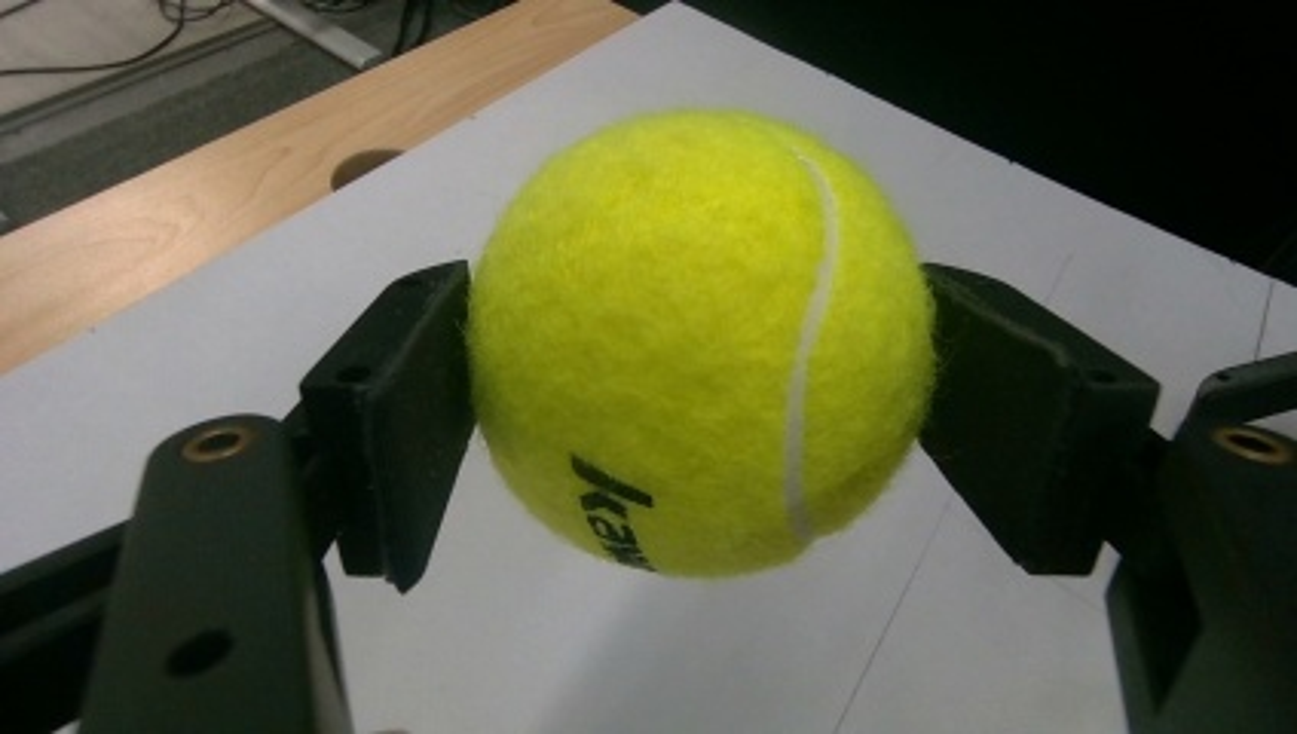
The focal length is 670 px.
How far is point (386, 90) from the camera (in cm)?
40.6
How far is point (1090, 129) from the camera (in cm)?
74.9
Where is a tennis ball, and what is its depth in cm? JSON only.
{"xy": [698, 301], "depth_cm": 7.8}
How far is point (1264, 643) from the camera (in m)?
0.051
